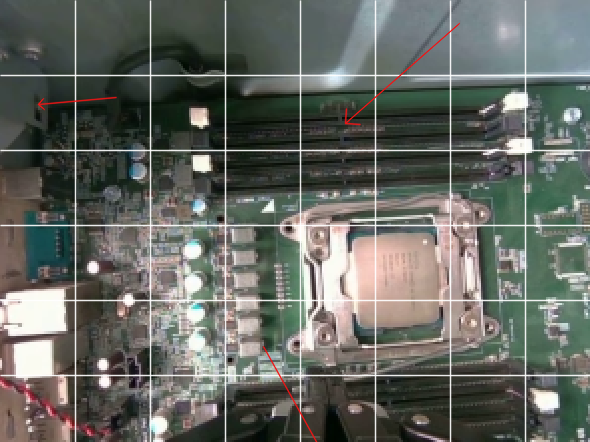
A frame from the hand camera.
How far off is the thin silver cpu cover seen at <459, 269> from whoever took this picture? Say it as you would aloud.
Seventeen centimetres
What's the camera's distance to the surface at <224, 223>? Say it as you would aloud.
Seventeen centimetres
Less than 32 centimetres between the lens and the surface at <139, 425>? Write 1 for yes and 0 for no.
1
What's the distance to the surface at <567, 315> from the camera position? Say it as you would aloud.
Eighteen centimetres
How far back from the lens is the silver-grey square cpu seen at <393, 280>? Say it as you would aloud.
Seventeen centimetres
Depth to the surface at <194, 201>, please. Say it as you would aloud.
Seventeen centimetres
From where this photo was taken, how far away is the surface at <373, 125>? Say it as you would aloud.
Eighteen centimetres
